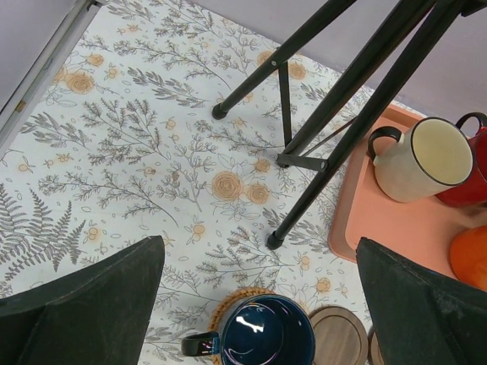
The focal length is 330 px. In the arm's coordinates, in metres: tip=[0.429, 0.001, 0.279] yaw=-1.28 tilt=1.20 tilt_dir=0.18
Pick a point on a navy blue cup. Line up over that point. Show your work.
Navy blue cup: at (264, 341)
Going straight down, the gripper lands at: (202, 285)
Error right in the picture ≈ 0.071 m
Error up in the picture ≈ -0.061 m
Picture right, in the arm's axes = (cos(yaw), sin(yaw)) = (cos(-1.28), sin(-1.28)) = (0.287, -0.958)
Picture up, in the arm's axes = (-sin(yaw), cos(yaw)) = (0.958, 0.287)
Move = error right × picture right + error up × picture up = 0.071 × (0.287, -0.958) + (-0.061) × (0.958, 0.287) = (-0.038, -0.086) m
Goal = tip + move = (0.429, 0.001) + (-0.038, -0.086) = (0.391, -0.085) m
Length of the move = √((-0.038)² + (-0.086)²) = 0.094 m
Lined up before the move (within 0.02 m)? 0.094 ≥ 0.02, so no
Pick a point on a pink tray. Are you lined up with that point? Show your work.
Pink tray: at (419, 230)
Going straight down, the gripper lands at: (202, 285)
Error right in the picture ≈ 0.291 m
Error up in the picture ≈ 0.079 m
Picture right, in the arm's axes = (cos(yaw), sin(yaw)) = (cos(-1.28), sin(-1.28)) = (0.287, -0.958)
Picture up, in the arm's axes = (-sin(yaw), cos(yaw)) = (0.958, 0.287)
Move = error right × picture right + error up × picture up = 0.291 × (0.287, -0.958) + 0.079 × (0.958, 0.287) = (0.159, -0.256) m
Goal = tip + move = (0.429, 0.001) + (0.159, -0.256) = (0.588, -0.255) m
Length of the move = √(0.159² + (-0.256)²) = 0.301 m
Lined up (within 0.02 m)? 0.301 ≥ 0.02, so no
